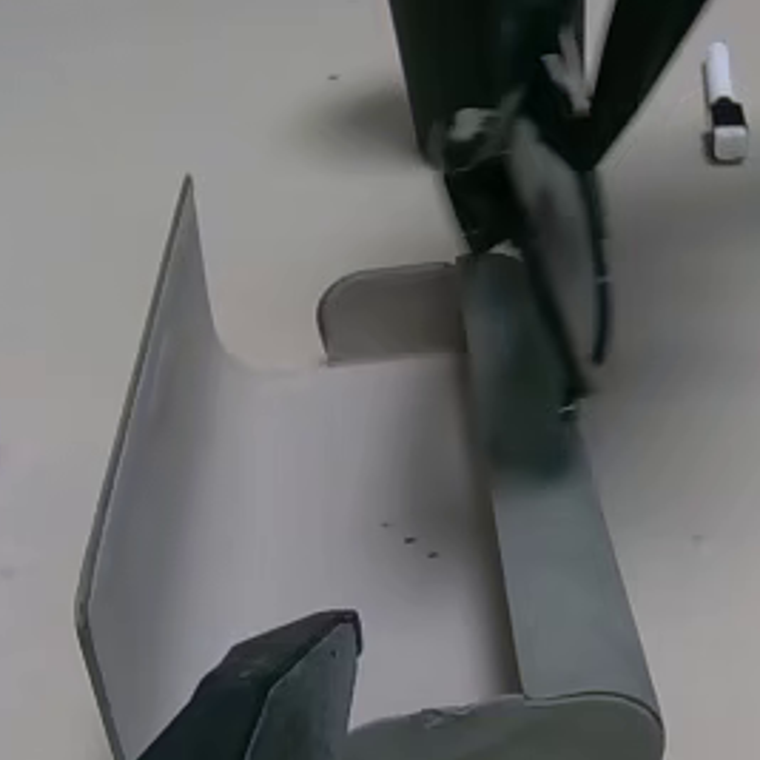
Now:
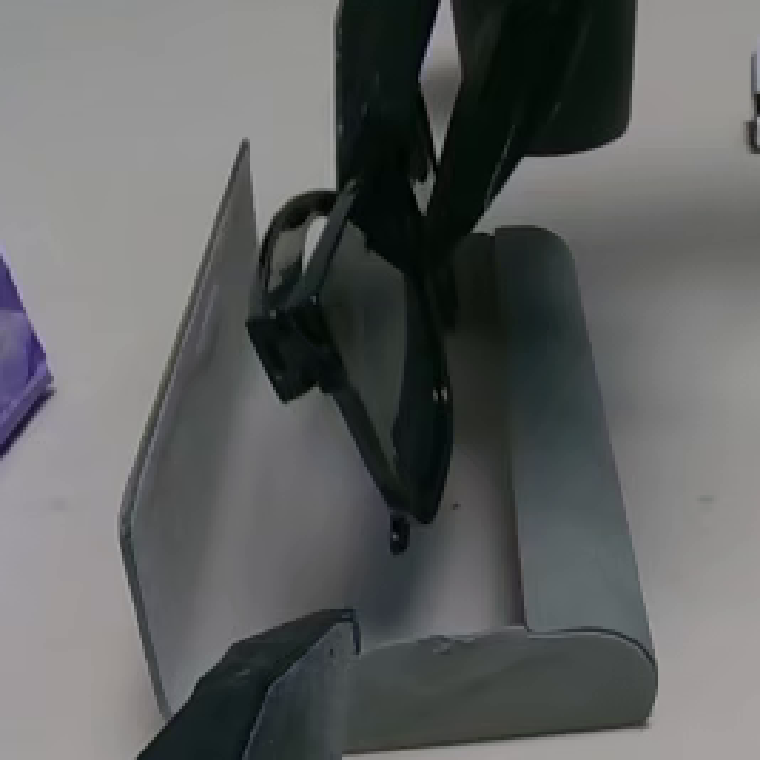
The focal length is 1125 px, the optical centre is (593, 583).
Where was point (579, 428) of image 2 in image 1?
[562, 471]
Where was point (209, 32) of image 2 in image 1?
[140, 58]
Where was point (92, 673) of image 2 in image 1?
[52, 759]
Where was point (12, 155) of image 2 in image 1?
out of view
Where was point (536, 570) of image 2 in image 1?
[529, 631]
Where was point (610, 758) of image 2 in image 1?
out of view
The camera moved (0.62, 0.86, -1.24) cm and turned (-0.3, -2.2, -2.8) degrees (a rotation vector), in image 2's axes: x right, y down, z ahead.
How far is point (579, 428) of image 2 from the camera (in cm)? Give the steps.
Same point in image 1: (562, 471)
Lens distortion: small
Without the rotation = (562, 471) rotated by (0.3, 2.2, 2.8) degrees = (611, 465)
Parallax in y = 465 - 428 = 37 px
Pixels from centre = 465 - 583 = -118 px
Depth = (focal length * move down - pixels from centre * move ahead) / parallax = (1125 * 0.86 - (-118) * (-1.24)) / 37 = (967.5 - 146.32) / 37 = 821.18 / 37 = 22.2 cm
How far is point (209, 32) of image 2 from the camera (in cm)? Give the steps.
Same point in image 1: (140, 58)
Lens distortion: small
Without the rotation = (140, 58) rotated by (0.3, 2.2, 2.8) degrees = (214, 38)
Parallax in y = 38 - 32 = 6 px, too small to triangulate
Depth by eye ≈ 52.4 cm
